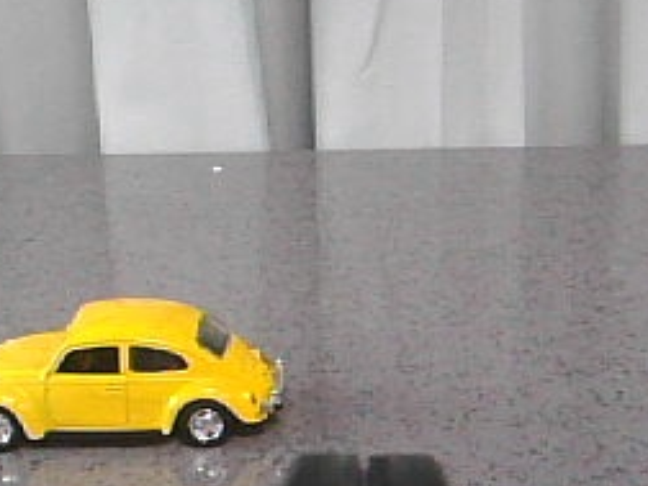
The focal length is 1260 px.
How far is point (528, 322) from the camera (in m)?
0.505
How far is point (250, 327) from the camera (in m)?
0.511
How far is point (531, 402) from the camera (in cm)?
44.1
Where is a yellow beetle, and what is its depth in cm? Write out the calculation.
Position in the image: (135, 366)
Endpoints: (113, 299), (114, 430)
Apparent size = sqrt((114 - 113)^2 + (430 - 299)^2) = 131 px
Real size ≈ 4.5 cm
Distance = focal length * real size / apparent size = 1260 * 4.5 / 131 = 43.3 cm
